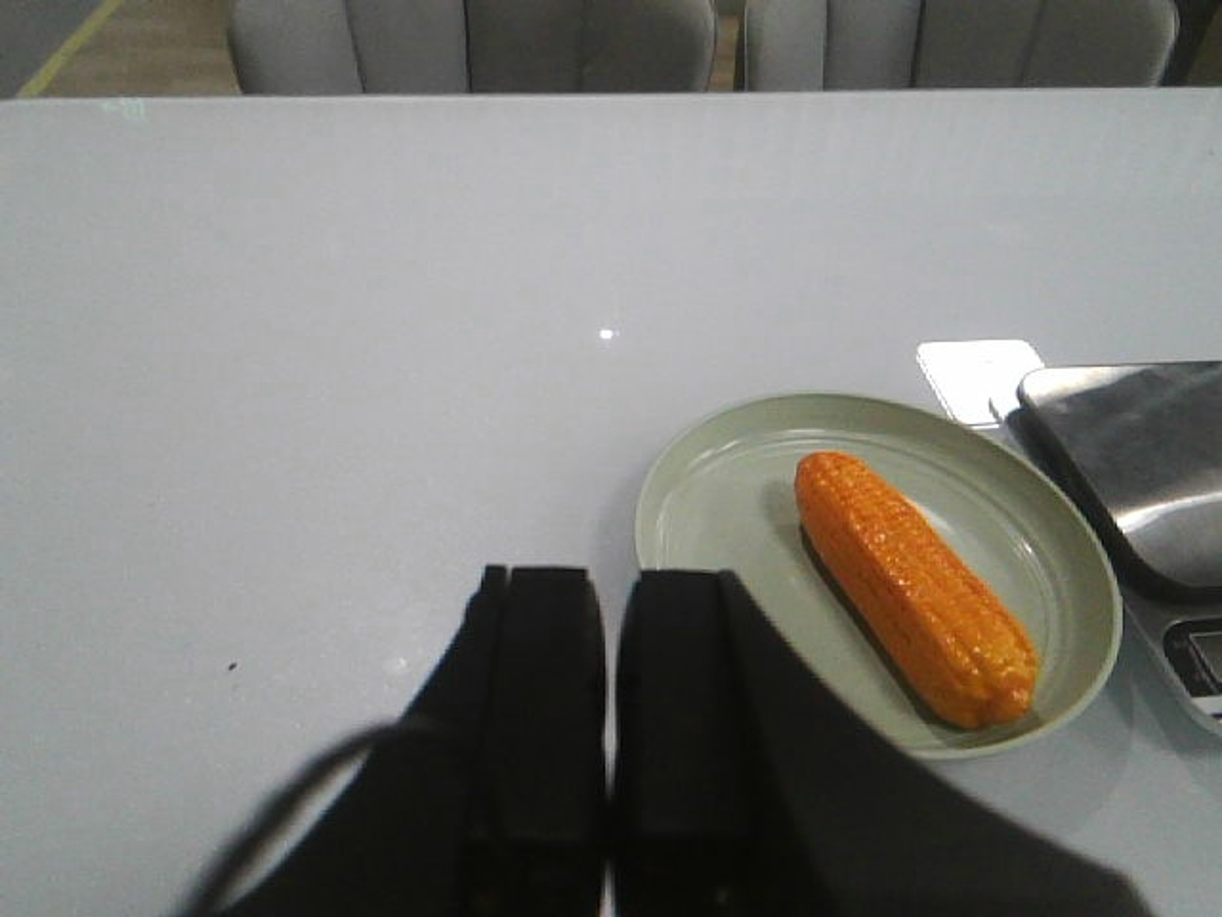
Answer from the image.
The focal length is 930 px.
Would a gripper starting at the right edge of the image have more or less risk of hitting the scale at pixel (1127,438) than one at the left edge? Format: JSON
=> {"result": "more"}
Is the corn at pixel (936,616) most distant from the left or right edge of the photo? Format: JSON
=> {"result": "left"}
